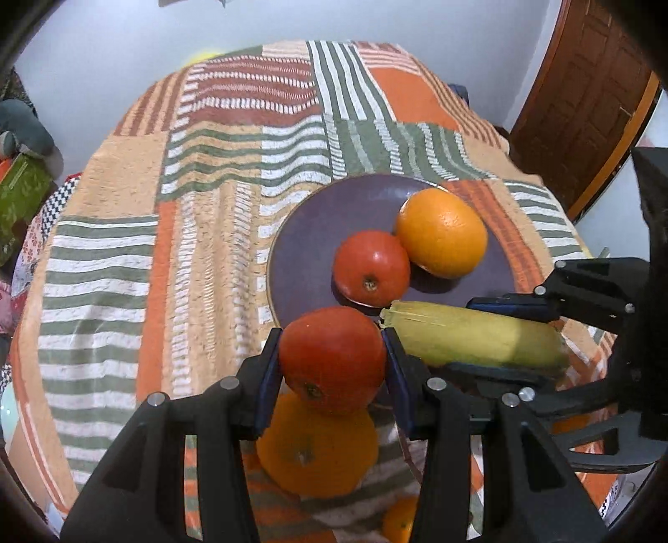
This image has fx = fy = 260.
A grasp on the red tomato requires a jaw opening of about four centimetres.
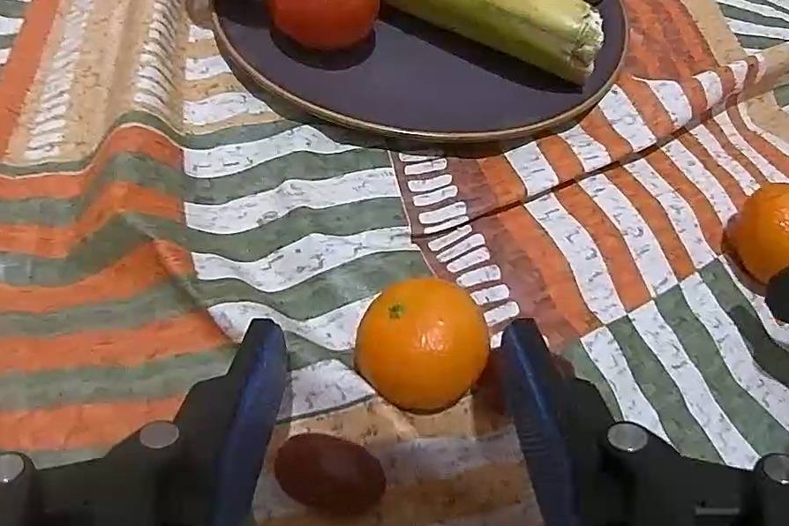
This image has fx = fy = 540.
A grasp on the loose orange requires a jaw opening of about three centimetres.
